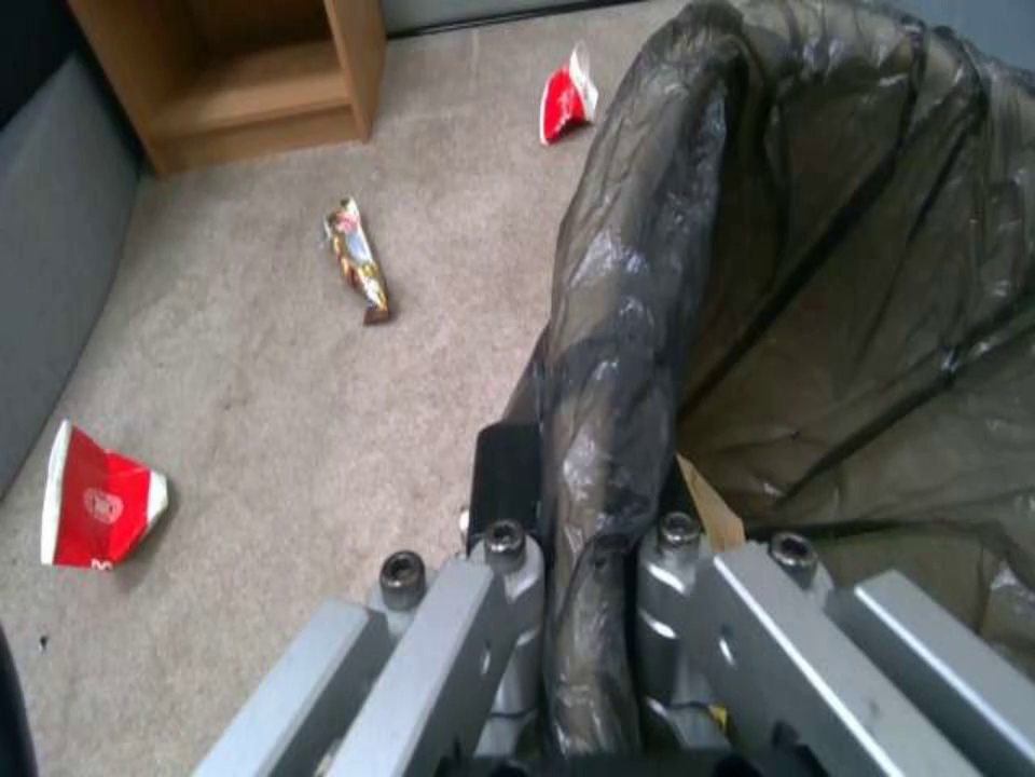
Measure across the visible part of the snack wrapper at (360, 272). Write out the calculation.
Real size ~ 17.9 cm
Edges: (337, 209), (378, 321)
Size in the image = sqrt((378 - 337)**2 + (321 - 209)**2) = 119 px
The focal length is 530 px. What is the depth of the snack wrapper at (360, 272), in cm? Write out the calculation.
Depth = focal length * real size / size in the image = 530 * 17.9 / 119 = 79.7 cm
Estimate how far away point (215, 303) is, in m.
0.779
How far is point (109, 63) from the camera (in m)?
0.849
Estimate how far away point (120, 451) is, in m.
0.659
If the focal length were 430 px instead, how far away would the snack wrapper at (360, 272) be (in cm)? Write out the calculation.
Depth = focal length * real size / size in the image = 430 * 17.9 / 119 = 64.7 cm
